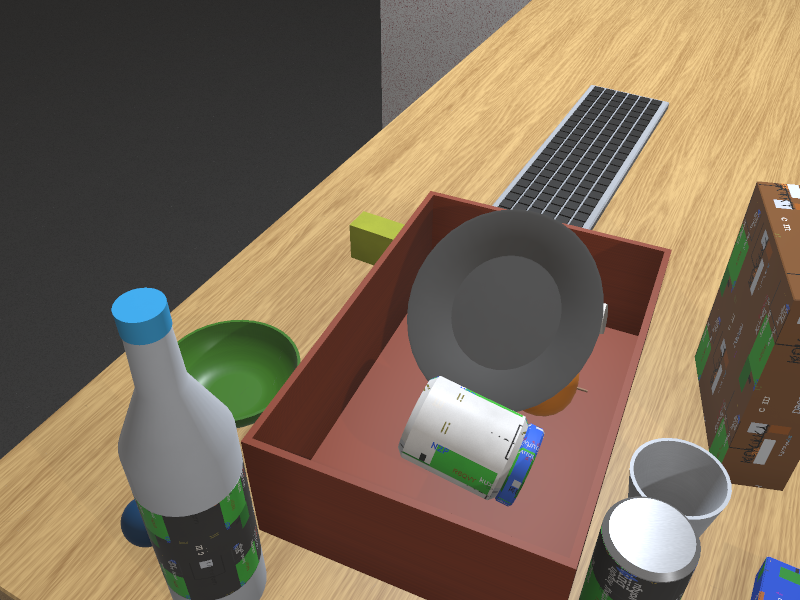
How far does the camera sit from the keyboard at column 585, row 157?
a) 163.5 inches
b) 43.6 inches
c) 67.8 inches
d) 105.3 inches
b)
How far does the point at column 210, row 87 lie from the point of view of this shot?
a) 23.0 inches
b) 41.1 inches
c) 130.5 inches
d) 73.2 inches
c)
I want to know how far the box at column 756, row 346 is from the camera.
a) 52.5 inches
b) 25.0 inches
b)
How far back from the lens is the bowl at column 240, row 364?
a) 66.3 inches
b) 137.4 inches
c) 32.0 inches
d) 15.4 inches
c)
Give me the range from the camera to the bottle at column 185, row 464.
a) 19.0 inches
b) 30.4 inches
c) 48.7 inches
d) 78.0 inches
a)
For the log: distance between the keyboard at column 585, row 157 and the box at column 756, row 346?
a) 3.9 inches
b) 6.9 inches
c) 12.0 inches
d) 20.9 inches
d)
